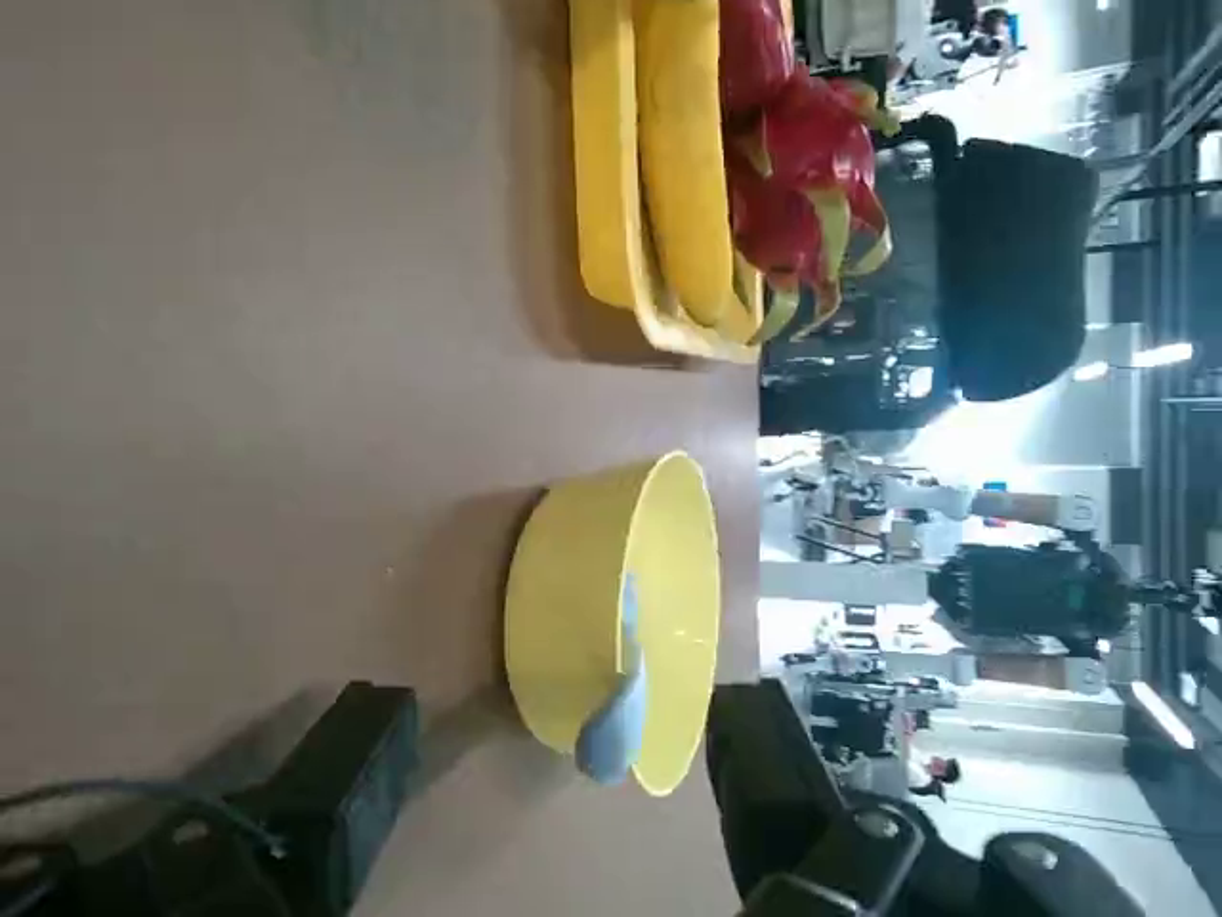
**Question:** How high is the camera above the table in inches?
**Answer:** About 4.9 inches.

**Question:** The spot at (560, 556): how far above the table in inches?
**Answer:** About 0.9 inches.

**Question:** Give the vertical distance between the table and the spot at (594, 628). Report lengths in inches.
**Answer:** About 1.5 inches.

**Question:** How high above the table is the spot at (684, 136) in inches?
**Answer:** About 1.3 inches.

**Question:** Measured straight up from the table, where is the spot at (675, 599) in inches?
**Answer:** About 1.2 inches.

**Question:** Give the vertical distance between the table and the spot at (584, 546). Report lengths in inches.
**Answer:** About 1.3 inches.

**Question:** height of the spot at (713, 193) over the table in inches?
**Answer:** About 1.6 inches.

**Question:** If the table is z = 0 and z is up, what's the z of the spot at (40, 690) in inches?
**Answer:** About 0.0 inches.

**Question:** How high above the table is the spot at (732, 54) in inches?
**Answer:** About 2.0 inches.

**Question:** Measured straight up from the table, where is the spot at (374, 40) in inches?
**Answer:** About 0.0 inches.

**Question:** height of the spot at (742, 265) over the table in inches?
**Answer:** About 1.6 inches.

